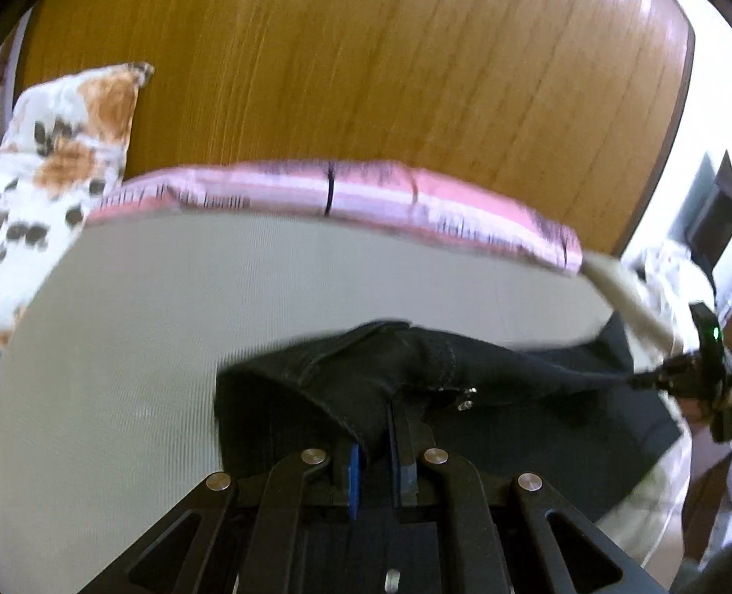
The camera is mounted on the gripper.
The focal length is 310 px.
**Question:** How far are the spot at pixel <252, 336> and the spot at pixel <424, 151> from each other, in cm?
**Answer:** approx 54.0 cm

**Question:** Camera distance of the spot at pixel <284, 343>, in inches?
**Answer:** About 11.5 in.

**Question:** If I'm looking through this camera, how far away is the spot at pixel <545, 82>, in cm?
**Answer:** Estimated at 49.6 cm.

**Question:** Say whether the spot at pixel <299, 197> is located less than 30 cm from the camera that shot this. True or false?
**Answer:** false

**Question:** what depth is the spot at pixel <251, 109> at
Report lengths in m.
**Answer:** That's 0.487 m.

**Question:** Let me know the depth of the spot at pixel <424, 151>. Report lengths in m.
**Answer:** I'd say 0.611 m.

